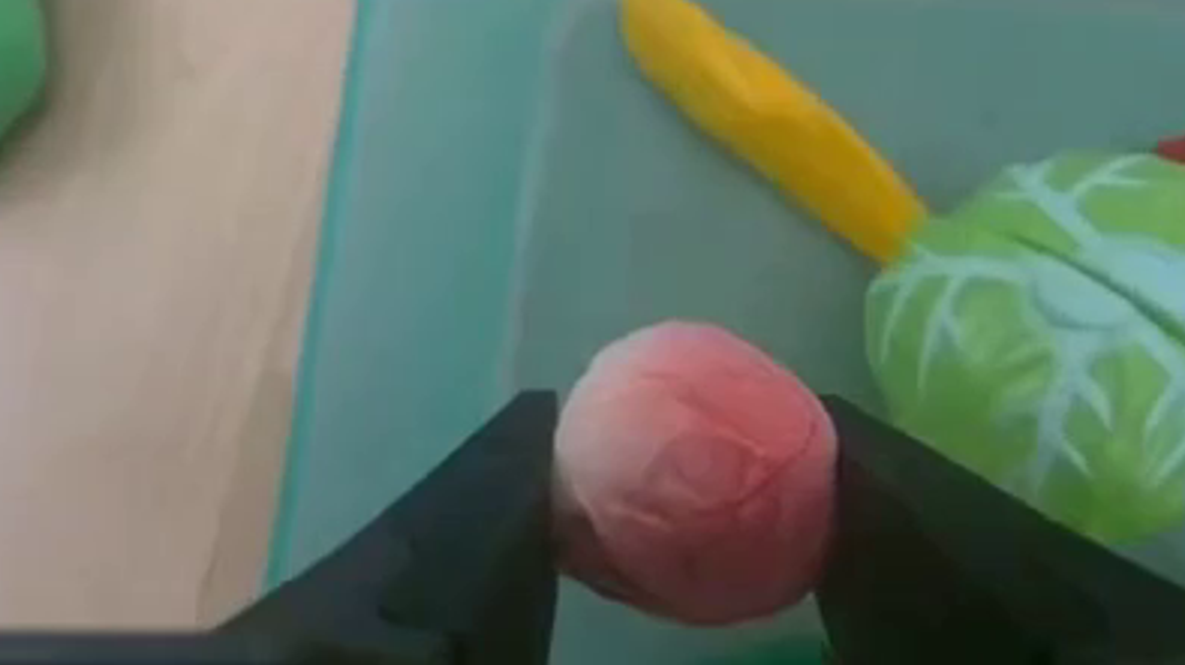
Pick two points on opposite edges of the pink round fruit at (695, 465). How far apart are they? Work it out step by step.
Actual size ~ 2.9 cm
Opposite edges: (687, 623), (703, 323)
Size in the image = sqrt((703 - 687)**2 + (623 - 323)**2) = 300 px
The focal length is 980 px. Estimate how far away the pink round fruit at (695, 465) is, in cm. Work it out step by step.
Distance from the camera = focal length * actual size / size in the image = 980 * 2.9 / 300 = 9.5 cm
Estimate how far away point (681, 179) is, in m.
0.164
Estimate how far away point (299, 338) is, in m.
0.165
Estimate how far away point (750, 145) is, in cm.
15.6
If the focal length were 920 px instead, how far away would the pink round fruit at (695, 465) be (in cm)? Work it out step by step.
Distance from the camera = focal length * actual size / size in the image = 920 * 2.9 / 300 = 8.9 cm
